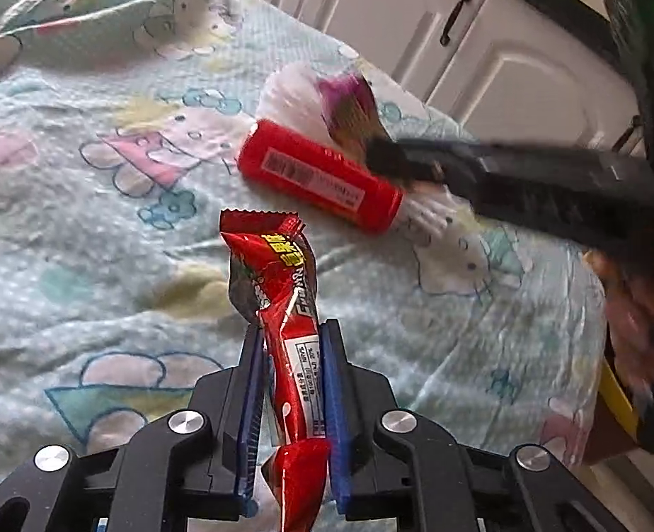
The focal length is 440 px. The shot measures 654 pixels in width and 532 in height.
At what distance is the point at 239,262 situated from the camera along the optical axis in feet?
0.42

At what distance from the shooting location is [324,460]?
9.3 cm

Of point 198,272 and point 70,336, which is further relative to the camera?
point 198,272

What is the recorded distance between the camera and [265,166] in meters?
0.23

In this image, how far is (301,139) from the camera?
0.23m

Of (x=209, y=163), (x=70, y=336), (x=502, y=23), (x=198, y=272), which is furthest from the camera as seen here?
(x=502, y=23)

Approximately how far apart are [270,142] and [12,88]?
16.0cm

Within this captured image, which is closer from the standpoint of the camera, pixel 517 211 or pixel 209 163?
pixel 517 211

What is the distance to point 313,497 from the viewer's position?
91mm

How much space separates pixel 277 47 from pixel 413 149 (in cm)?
24.4

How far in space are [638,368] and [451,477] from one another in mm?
147

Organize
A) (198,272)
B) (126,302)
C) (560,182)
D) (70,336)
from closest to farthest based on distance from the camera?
(560,182)
(70,336)
(126,302)
(198,272)

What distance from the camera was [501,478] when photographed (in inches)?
2.80

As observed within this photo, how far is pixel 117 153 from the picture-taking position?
0.20 metres

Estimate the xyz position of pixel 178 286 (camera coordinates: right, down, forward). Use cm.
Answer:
(-6.1, 0.9, 17.3)

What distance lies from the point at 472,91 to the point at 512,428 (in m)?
0.76

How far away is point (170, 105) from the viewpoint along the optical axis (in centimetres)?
24.9

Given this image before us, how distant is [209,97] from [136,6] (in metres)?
0.11

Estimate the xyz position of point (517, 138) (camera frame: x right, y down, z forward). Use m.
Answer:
(0.383, -0.245, 0.782)

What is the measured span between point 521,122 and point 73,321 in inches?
32.93

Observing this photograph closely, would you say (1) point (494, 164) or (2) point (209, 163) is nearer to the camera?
(1) point (494, 164)

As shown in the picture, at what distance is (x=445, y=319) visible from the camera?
231 millimetres

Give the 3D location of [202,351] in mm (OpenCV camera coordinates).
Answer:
(-48, 34, 162)
